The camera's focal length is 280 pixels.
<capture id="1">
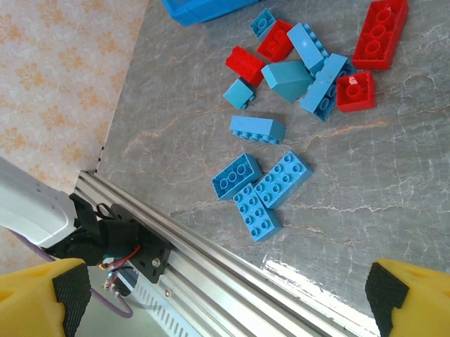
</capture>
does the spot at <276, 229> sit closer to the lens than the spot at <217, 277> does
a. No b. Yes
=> b. Yes
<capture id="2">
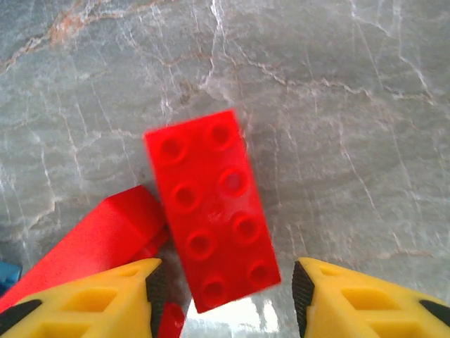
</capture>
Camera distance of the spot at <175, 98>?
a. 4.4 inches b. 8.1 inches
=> a. 4.4 inches
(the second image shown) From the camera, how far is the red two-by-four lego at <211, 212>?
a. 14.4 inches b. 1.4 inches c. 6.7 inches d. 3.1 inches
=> d. 3.1 inches
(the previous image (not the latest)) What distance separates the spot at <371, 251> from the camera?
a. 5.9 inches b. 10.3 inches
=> b. 10.3 inches
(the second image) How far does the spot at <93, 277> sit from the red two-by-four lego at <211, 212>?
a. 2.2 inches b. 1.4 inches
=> b. 1.4 inches
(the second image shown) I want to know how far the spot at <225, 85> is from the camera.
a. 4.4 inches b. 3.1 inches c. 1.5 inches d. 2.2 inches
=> a. 4.4 inches
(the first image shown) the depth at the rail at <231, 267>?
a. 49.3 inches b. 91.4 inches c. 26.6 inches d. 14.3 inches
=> d. 14.3 inches
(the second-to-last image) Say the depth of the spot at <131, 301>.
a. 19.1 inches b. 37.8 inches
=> a. 19.1 inches
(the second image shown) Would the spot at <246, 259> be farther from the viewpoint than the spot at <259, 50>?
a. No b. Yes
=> a. No
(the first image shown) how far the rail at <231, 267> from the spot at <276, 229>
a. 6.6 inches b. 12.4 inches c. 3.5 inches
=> c. 3.5 inches
